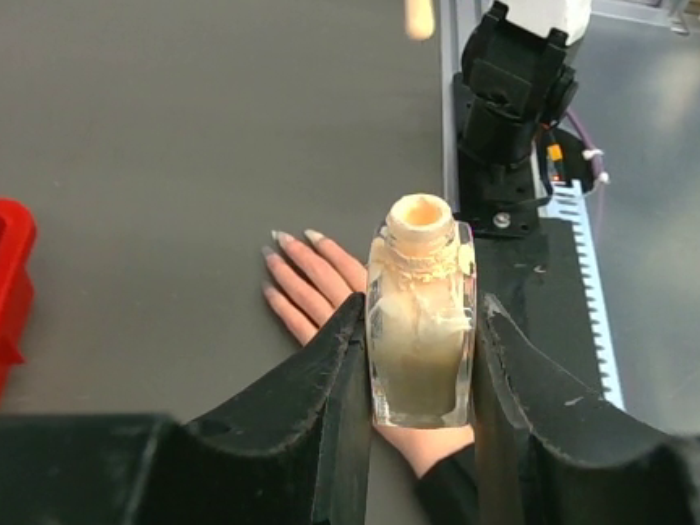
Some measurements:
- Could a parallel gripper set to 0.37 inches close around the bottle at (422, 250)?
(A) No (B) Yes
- A
